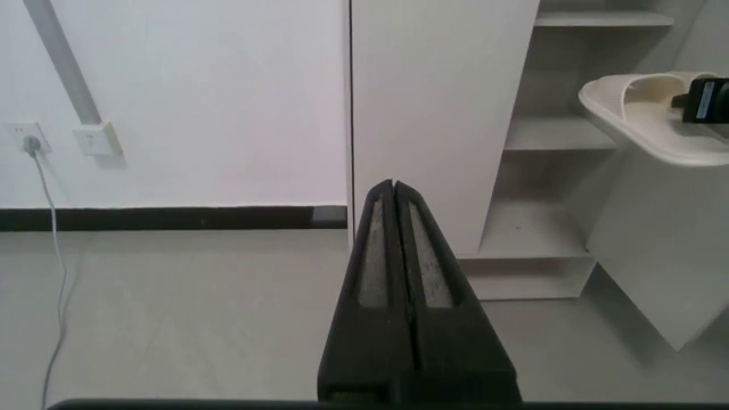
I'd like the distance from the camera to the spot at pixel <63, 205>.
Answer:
Around 79.1 cm.
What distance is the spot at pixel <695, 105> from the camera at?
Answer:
Around 30.7 cm.
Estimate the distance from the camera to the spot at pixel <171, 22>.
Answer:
Around 60.4 cm.
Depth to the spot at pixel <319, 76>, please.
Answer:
Around 65.9 cm.
